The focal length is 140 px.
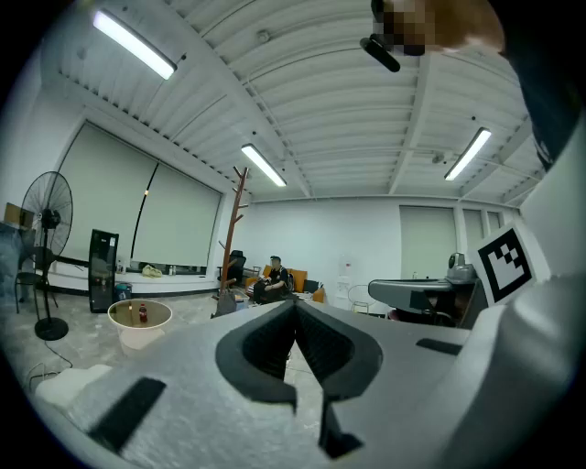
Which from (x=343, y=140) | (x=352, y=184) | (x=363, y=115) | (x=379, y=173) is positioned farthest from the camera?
(x=352, y=184)

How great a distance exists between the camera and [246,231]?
422.3 centimetres

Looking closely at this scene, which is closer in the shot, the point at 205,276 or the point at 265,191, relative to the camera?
the point at 205,276

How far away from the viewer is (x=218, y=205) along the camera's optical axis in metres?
3.467

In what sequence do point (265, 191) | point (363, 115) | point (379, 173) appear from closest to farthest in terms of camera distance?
1. point (363, 115)
2. point (379, 173)
3. point (265, 191)

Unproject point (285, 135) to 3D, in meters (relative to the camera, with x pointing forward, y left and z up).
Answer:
(1.869, 0.117, 1.504)

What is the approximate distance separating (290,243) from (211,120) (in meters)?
3.074

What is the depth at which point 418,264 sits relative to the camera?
93.44 inches

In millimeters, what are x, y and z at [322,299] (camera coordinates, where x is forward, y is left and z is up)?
(2834, -660, -1494)

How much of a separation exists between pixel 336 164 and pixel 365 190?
1.134 m

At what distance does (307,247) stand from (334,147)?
7.471 feet

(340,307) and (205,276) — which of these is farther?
(205,276)

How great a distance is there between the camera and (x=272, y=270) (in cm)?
293.4

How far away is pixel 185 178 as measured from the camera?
2516mm

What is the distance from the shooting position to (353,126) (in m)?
1.548

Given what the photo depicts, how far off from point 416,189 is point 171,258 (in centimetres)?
565.4

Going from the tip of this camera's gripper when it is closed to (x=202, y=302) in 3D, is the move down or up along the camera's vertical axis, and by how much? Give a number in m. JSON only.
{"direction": "down", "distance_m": 1.358}

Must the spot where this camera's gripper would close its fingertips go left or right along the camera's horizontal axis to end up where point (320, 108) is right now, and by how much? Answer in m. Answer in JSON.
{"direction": "right", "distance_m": 0.331}

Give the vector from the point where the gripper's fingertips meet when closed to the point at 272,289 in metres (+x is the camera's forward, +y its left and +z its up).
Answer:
(2.368, 0.393, -1.014)

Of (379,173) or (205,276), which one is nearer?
(379,173)

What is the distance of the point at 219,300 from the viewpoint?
73.1 cm

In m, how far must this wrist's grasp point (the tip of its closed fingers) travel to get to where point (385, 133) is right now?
2.414

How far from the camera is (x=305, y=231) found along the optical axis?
3522mm

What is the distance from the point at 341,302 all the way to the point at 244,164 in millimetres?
3573

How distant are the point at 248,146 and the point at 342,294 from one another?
3.115m

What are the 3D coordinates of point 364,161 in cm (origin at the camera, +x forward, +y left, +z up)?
(220.3, -132.0, 130.2)

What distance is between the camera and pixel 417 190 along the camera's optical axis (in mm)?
2494
